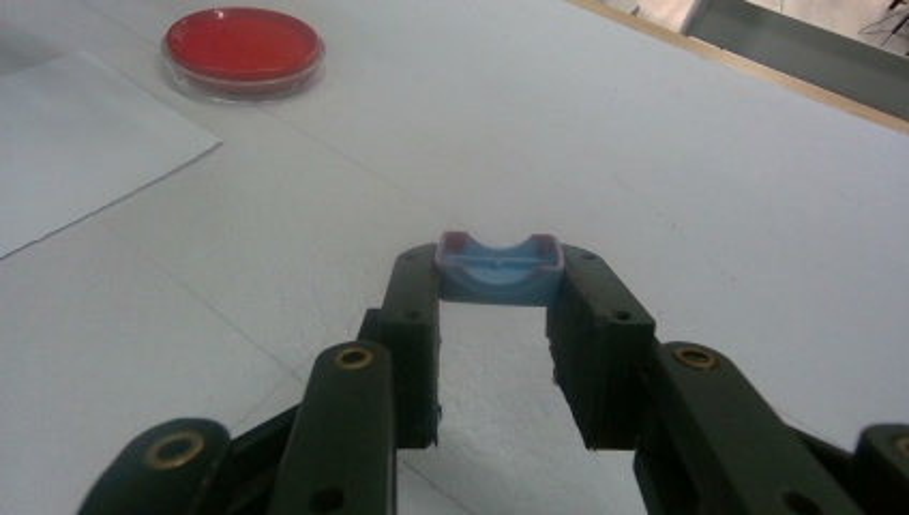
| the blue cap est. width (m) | 0.010 |
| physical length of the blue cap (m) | 0.022 |
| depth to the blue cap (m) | 0.083 |
